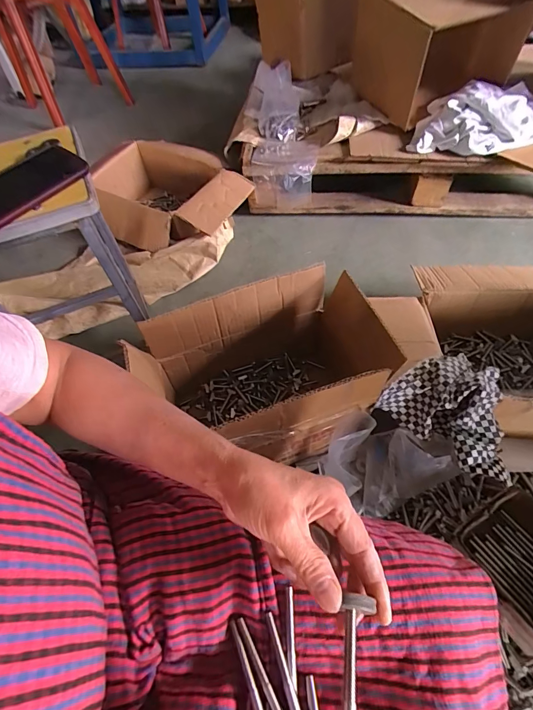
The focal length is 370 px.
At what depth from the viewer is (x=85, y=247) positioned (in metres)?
1.152

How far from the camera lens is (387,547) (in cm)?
31.0

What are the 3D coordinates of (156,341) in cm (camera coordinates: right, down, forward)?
(-18.8, -2.4, 62.3)

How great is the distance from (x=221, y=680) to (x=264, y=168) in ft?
3.709

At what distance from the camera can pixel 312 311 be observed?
2.418ft

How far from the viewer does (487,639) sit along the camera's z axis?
28.0 cm

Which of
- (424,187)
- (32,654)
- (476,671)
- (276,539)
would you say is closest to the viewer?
(32,654)

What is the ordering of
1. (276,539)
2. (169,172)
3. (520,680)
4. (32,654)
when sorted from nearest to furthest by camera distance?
1. (32,654)
2. (276,539)
3. (520,680)
4. (169,172)

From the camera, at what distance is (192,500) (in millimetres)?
331

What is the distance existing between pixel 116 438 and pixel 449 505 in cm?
56.3

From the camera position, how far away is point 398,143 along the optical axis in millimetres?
1075

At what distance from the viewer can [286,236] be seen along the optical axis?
3.764 ft

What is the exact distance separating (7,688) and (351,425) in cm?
53.5

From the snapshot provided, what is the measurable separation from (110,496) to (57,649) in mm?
176

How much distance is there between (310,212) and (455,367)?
0.791 m

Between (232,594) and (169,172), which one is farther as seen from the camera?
(169,172)

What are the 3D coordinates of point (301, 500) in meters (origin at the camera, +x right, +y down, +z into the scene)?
(0.024, 0.098, 0.246)

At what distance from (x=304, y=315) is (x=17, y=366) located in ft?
1.800

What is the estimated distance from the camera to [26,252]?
1.158m

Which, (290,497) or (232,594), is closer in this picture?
(290,497)

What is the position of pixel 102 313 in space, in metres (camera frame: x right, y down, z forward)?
(-0.429, -0.107, 0.954)

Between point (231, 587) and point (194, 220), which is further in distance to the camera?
point (194, 220)

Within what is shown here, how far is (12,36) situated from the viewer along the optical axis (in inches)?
53.58
